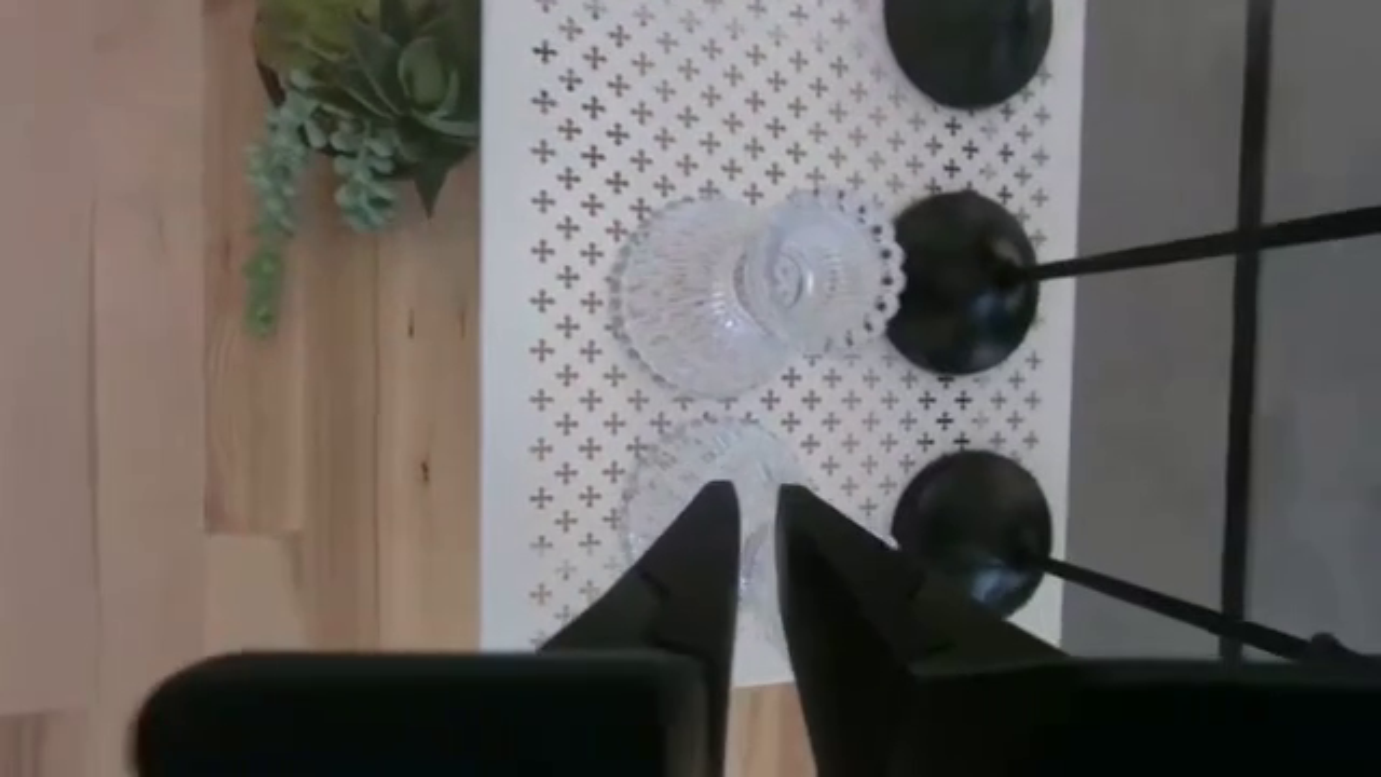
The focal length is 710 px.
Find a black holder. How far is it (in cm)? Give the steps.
Location: (972, 44)
Edge pixels: (894, 53), (1045, 53)
Apparent span = 1045 - 894 = 151 px
Actual span ≈ 5.8 cm
Distance from the camera = focal length × actual span / apparent span = 710 × 5.8 / 151 = 27.3 cm
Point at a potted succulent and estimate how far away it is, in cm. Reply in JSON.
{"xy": [367, 61], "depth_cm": 26.6}
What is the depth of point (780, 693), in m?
0.428
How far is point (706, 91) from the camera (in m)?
0.240
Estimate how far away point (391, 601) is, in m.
0.365
